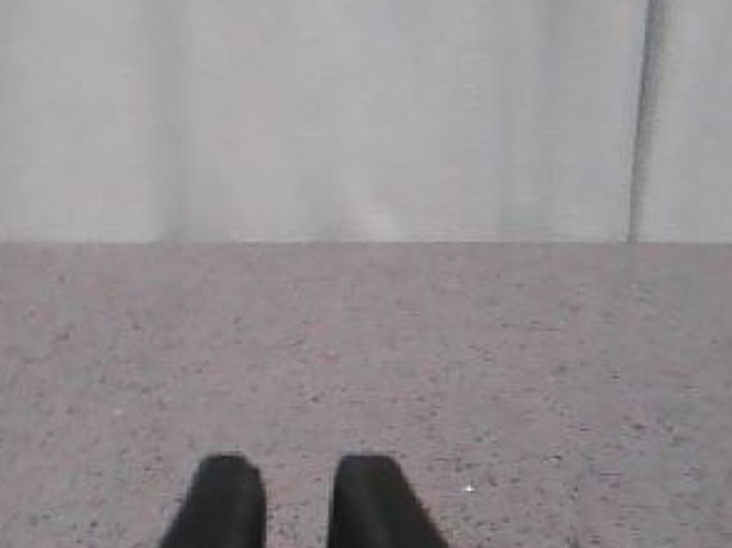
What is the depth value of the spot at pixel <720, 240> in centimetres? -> 69.7 cm.
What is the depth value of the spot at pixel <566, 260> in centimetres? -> 65.0 cm.
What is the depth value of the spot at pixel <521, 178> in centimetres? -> 67.4 cm.
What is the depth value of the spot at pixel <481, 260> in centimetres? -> 64.1 cm.
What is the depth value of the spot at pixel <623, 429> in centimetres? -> 48.3 cm.
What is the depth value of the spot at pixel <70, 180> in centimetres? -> 62.0 cm.
